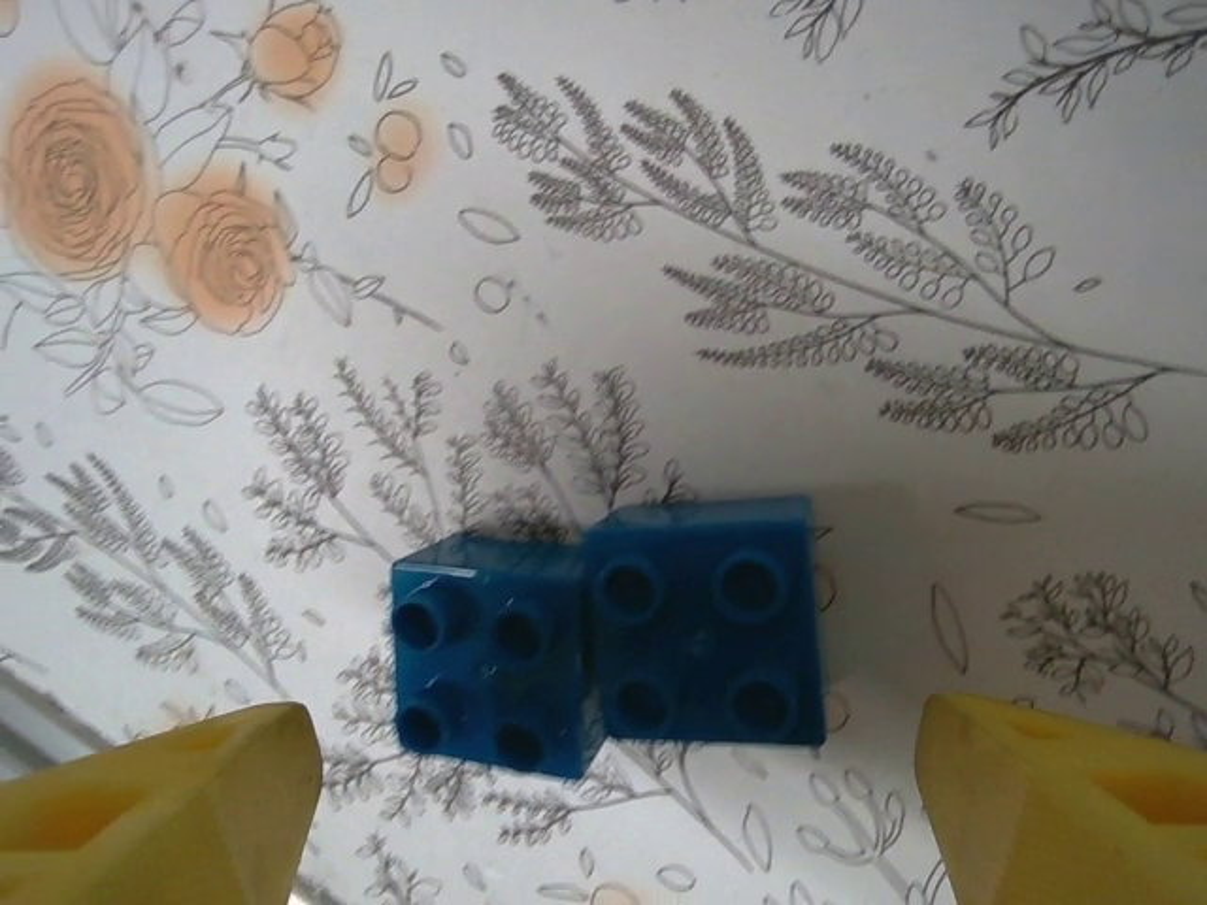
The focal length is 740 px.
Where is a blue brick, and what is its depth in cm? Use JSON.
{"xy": [706, 641], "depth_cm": 9.9}
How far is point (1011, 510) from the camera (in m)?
0.10
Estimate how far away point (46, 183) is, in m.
0.15
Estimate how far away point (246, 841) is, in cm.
7.7
